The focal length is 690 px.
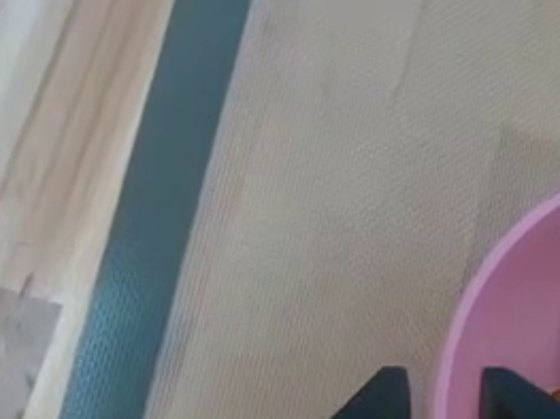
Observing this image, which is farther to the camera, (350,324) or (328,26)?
(328,26)

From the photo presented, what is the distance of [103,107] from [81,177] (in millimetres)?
27

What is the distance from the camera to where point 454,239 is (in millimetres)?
263

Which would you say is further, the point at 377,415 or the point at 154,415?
the point at 154,415

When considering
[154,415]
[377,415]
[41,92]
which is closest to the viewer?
[377,415]

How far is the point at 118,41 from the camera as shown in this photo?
275 mm

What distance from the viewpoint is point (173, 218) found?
25.9 cm

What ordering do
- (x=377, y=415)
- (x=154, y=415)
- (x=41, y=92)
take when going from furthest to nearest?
1. (x=41, y=92)
2. (x=154, y=415)
3. (x=377, y=415)

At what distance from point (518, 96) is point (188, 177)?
136 millimetres

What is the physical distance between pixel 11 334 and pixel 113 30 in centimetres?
11.6

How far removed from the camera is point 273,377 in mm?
246

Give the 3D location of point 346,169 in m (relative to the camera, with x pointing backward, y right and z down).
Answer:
(-0.267, 0.026, -0.015)

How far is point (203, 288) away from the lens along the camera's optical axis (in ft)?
0.83

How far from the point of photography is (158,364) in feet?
0.81

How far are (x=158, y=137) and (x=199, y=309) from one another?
6.5 cm

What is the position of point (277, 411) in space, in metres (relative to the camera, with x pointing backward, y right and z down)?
(-0.243, -0.001, 0.072)

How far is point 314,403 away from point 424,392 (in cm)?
4.1

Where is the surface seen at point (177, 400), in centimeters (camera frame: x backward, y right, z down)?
(-24.3, -3.5, 6.7)

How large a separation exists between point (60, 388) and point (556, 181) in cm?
20.2

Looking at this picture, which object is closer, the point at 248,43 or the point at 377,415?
the point at 377,415

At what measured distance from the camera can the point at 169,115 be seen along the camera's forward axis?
0.882 ft

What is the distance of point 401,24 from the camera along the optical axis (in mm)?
284

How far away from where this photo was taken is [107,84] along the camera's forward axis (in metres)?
0.27
